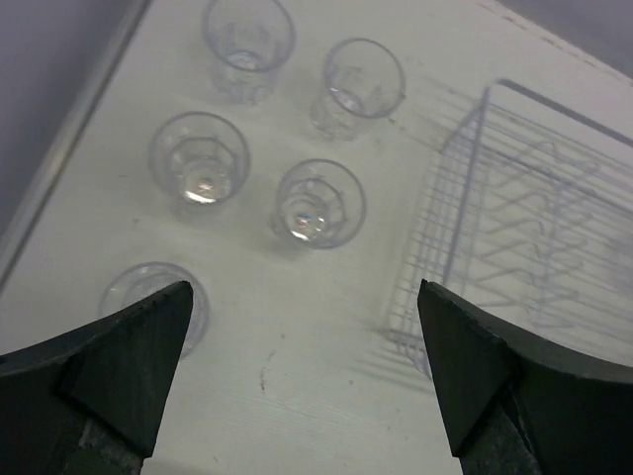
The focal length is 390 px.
fingertip approach distance the dish rack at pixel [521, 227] - 26 centimetres.
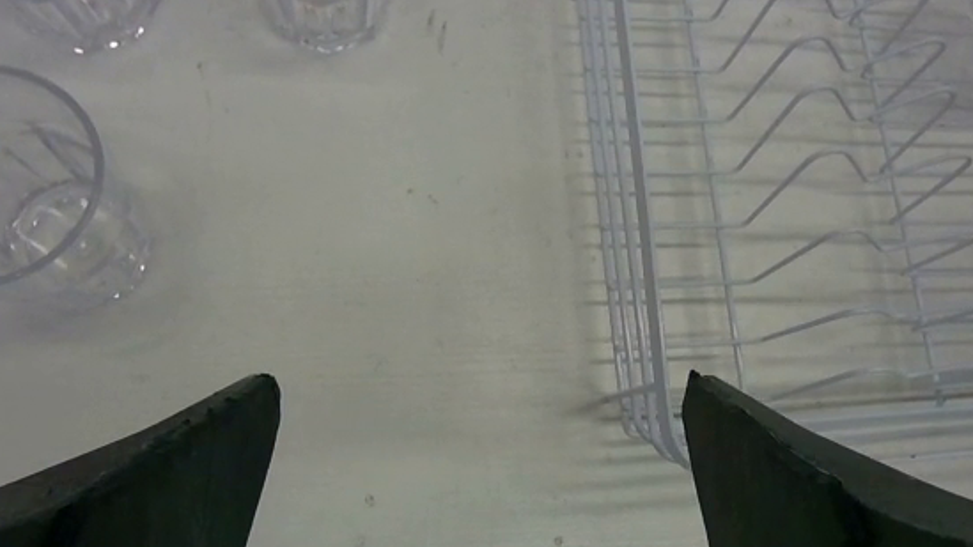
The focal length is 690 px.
fingertip approach distance the dish rack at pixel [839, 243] - 21 centimetres.
